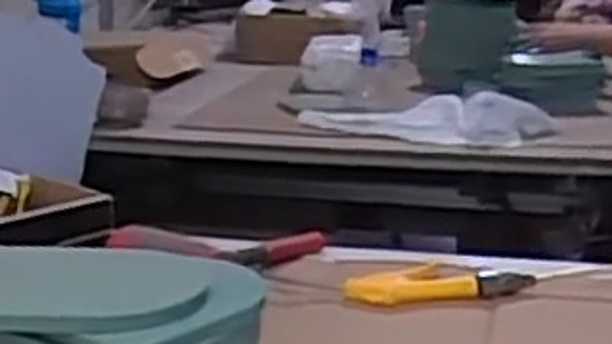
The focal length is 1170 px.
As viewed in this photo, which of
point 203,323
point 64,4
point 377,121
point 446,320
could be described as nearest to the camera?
point 203,323

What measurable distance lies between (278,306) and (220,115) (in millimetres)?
1075

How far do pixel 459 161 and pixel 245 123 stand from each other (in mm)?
436

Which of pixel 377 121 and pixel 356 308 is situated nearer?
pixel 356 308

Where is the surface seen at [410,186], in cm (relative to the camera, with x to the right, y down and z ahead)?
(24.4, 3.2, 273.4)

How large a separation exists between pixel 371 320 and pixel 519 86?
1232mm

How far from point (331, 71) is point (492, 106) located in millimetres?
563

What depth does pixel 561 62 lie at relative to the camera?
8.151 feet

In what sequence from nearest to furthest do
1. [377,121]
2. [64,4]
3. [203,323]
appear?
1. [203,323]
2. [377,121]
3. [64,4]

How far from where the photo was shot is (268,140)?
7.221 feet

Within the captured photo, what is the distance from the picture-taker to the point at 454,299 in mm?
1239

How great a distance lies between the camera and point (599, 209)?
7.045 feet

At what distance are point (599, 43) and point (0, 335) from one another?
2012mm

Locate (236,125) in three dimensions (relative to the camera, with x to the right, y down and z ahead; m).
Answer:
(-0.134, -0.091, 2.250)

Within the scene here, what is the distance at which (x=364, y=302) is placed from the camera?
1.24m

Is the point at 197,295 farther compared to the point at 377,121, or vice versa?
the point at 377,121

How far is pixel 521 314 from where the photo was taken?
1250 millimetres

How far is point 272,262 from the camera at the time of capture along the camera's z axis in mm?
1386

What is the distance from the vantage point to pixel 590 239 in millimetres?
2200

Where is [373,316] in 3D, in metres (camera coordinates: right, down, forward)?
(0.071, 0.150, 1.232)

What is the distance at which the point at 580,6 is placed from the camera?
9.347 feet

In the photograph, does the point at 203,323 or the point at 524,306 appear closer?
the point at 203,323
